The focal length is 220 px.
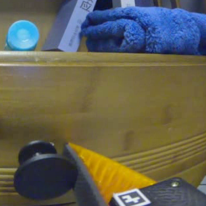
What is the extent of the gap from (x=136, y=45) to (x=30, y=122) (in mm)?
133

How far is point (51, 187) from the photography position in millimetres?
124

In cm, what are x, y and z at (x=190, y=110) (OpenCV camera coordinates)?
(9.7, 1.3, 21.9)

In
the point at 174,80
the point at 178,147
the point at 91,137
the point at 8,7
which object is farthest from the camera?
the point at 8,7

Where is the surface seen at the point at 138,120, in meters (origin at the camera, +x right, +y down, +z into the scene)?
(0.032, 0.018, 0.187)

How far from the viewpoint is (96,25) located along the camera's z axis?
0.286 m

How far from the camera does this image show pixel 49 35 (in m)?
0.465

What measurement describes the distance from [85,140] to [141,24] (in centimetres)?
13.4

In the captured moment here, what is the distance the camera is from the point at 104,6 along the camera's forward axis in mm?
427

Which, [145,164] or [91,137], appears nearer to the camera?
[91,137]

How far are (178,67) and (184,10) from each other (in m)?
0.084

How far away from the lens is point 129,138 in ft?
0.616

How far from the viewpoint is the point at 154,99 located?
18.9cm

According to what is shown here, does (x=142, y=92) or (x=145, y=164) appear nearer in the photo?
(x=142, y=92)

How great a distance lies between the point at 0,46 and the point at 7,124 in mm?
377

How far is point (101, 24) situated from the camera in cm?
27.6

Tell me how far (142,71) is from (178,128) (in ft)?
0.286

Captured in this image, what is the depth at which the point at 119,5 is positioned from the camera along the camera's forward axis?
0.380 metres

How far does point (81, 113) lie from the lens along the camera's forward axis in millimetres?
161

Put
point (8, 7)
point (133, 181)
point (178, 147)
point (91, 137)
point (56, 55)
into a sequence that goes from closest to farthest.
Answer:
1. point (133, 181)
2. point (56, 55)
3. point (91, 137)
4. point (178, 147)
5. point (8, 7)

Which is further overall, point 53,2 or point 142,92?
point 53,2

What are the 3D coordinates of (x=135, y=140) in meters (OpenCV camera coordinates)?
(0.031, 0.038, 0.192)

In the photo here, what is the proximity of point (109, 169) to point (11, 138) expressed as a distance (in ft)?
0.239
